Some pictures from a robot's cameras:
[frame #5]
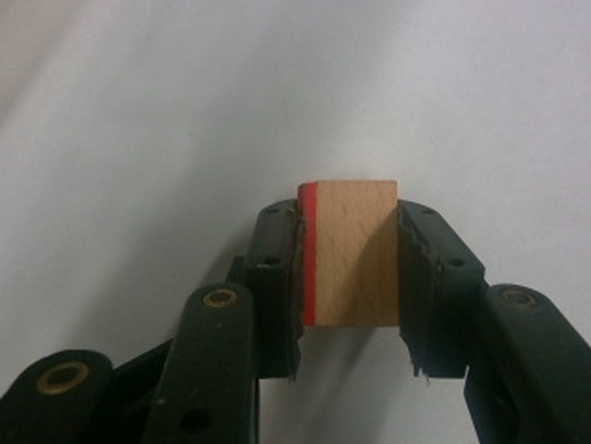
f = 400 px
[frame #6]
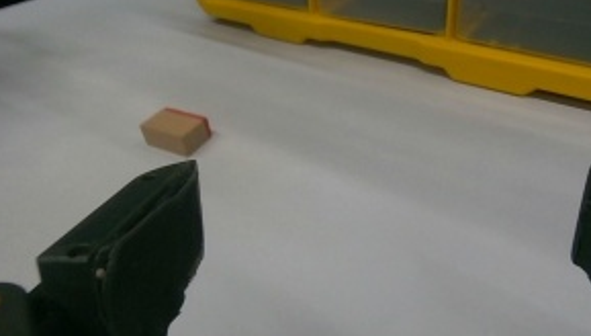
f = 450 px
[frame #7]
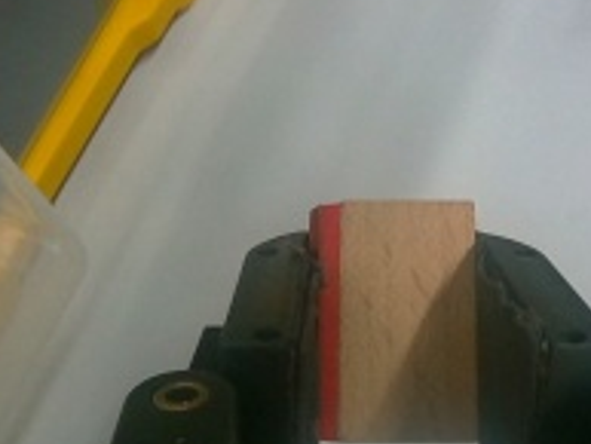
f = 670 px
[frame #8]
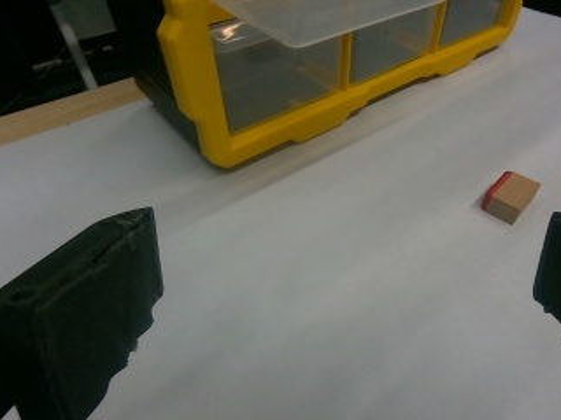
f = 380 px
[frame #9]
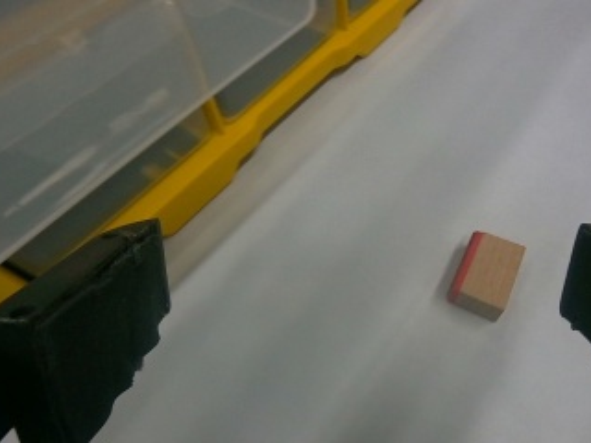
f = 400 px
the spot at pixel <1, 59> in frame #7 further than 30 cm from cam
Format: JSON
{"answer": false}

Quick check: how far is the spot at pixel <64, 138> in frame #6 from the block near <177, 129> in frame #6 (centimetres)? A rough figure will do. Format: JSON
{"answer_cm": 9}

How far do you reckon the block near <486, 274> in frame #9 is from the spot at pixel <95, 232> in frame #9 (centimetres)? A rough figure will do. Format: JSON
{"answer_cm": 19}

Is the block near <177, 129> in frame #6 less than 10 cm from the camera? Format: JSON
{"answer": false}

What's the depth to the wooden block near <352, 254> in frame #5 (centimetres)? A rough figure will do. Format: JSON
{"answer_cm": 9}

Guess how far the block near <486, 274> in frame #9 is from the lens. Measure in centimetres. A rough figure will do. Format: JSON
{"answer_cm": 17}

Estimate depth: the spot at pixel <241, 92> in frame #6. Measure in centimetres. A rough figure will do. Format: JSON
{"answer_cm": 33}

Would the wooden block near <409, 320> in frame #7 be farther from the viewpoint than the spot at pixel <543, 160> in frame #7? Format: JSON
{"answer": false}

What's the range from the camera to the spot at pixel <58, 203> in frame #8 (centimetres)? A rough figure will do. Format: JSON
{"answer_cm": 29}

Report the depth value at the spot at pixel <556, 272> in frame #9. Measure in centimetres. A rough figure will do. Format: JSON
{"answer_cm": 18}

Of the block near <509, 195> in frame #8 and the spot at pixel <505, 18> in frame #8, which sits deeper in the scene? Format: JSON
{"answer": "spot at pixel <505, 18> in frame #8"}

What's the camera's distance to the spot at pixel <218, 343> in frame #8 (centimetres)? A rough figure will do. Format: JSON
{"answer_cm": 20}

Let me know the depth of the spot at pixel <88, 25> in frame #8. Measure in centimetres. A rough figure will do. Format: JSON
{"answer_cm": 151}

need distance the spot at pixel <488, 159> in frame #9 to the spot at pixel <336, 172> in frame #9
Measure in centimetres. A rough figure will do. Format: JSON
{"answer_cm": 9}

